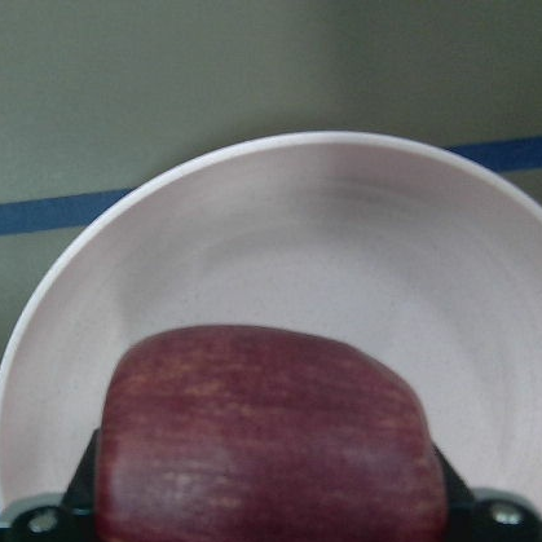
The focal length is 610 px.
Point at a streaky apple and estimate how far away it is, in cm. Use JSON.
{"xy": [268, 466], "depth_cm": 10.8}
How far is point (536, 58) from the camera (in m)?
0.187
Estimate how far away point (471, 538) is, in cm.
10.0
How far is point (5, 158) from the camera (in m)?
0.188
